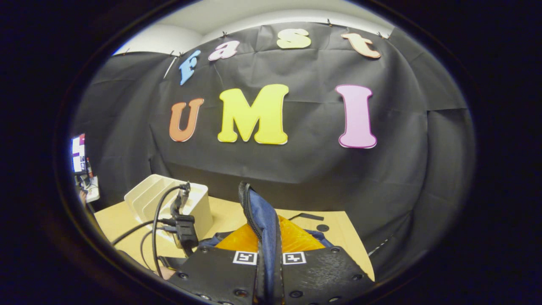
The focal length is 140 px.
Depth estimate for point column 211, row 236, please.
41.0 cm.
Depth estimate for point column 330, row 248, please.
6.4 cm.
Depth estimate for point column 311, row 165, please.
53.1 cm.
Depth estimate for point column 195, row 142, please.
70.2 cm.
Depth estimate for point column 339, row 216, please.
55.8 cm.
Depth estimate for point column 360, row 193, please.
50.3 cm.
